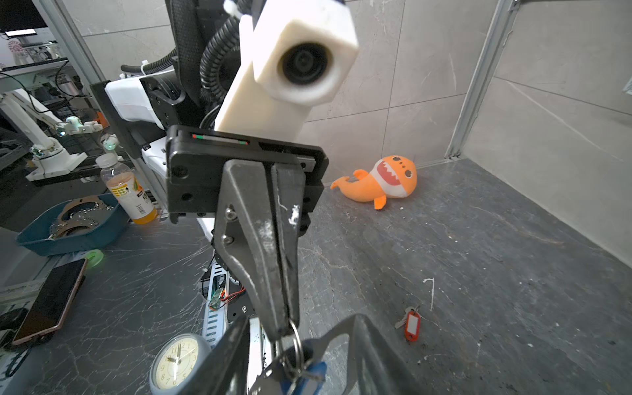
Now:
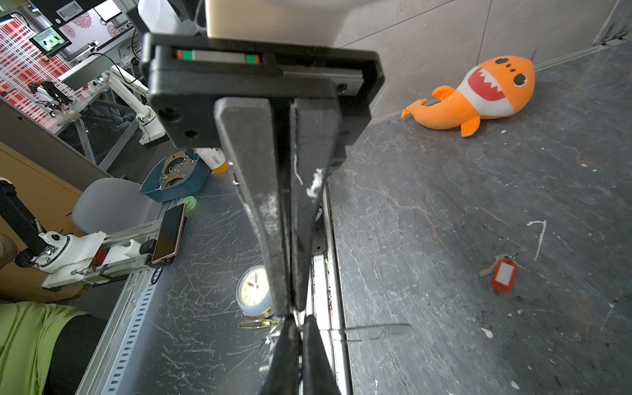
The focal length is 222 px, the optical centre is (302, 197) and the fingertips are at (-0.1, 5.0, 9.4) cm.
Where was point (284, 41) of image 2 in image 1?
[264, 137]
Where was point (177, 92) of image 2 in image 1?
[195, 153]
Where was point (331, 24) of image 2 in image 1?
[294, 131]
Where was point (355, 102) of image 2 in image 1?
[311, 176]
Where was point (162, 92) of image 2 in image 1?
[183, 152]
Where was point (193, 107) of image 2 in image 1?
[201, 167]
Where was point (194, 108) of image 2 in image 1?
[202, 168]
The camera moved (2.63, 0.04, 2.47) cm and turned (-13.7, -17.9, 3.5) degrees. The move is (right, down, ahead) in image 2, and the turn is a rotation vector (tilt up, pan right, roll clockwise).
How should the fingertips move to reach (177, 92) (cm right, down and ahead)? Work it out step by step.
In image 1: (195, 153)
Lens distortion: small
With the camera's turn undone = (195, 153) rotated by (13.7, 17.9, -3.5) degrees = (263, 106)
Shift in x = 263 − 177 = 86 px
Pixels from centre = 263 − 302 = -39 px
Depth = (focal length × move right − pixels from centre × move ahead) / shift = (222 × 2.63 − (-39) × 2.47) / 86 = (583.86 − (-96.33)) / 86 = 680.19 / 86 = 7.9 cm
Right of the camera ≈ -4.4 cm
Down from the camera ≈ -3.5 cm
From the fingertips = (right, down, depth) − fingertips = (-4.4, -3.5, 7.9) − (-0.1, 5.0, 9.4) = (-4.3, -8.5, -1.5) cm
Between the fingers? no
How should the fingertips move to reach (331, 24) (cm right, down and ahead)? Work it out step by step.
In image 1: (294, 131)
Lens distortion: small
With the camera's turn undone = (294, 131) rotated by (13.7, 17.9, -3.5) degrees = (362, 62)
Shift in y = 62 − 24 = 38 px
Pixels from centre = 62 − 197 = -135 px
Depth = (focal length × move down − pixels from centre × move ahead) / shift = (222 × 0.04 − (-135) × 2.47) / 38 = (8.88 − (-333.45)) / 38 = 342.33 / 38 = 9.0 cm
Right of the camera ≈ 1.2 cm
Down from the camera ≈ -6.6 cm
From the fingertips = (right, down, depth) − fingertips = (1.2, -6.6, 9.0) − (-0.1, 5.0, 9.4) = (1.3, -11.6, -0.4) cm
Between the fingers? no
